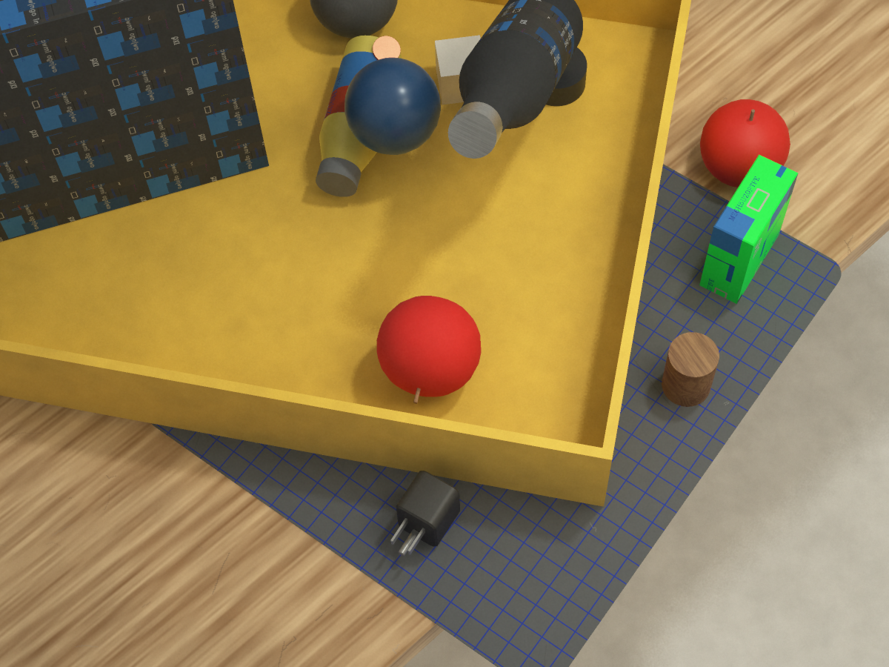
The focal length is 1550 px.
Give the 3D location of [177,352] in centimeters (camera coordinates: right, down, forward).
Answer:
(-18.3, 1.3, 106.1)

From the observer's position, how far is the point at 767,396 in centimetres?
170.2

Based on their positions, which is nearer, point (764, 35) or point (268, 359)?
point (268, 359)

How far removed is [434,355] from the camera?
98.6 cm

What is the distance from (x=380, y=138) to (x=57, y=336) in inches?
10.28

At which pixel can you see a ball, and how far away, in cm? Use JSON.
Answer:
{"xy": [392, 106], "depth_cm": 104.2}

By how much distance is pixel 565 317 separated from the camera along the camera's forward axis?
1.066 meters

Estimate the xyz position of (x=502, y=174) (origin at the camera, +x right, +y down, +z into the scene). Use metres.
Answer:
(0.042, -0.115, 1.124)

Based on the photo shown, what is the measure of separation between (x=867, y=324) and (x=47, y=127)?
3.408ft

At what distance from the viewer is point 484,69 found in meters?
0.980

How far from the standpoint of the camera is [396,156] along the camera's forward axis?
1.133 m

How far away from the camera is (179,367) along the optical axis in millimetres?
1055

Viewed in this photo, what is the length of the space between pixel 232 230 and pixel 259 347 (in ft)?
0.321

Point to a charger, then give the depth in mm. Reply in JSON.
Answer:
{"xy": [426, 511], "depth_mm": 963}

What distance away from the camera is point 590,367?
41.25 inches

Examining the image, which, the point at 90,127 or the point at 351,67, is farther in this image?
the point at 351,67

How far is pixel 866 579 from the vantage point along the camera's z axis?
1600mm

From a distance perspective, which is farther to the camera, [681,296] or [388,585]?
[681,296]

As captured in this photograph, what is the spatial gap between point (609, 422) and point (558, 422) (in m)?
0.084
